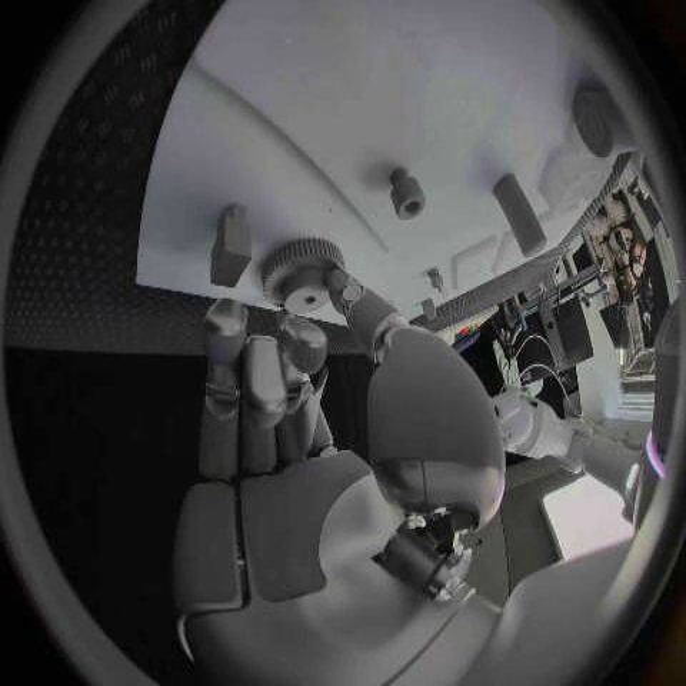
Please tell me the depth of the small block as seen from the camera. Measure in cm.
Answer: Estimated at 6.6 centimetres.
Which has the lower depth value, the short peg or the small toothed gear?
Answer: The closer one is the short peg.
how far is it the small toothed gear to the small block
Measure in cm.
Answer: Looks like 5.4 centimetres.
Next: overall length of the short peg. Measure in cm.
Answer: 1.8 centimetres or so.
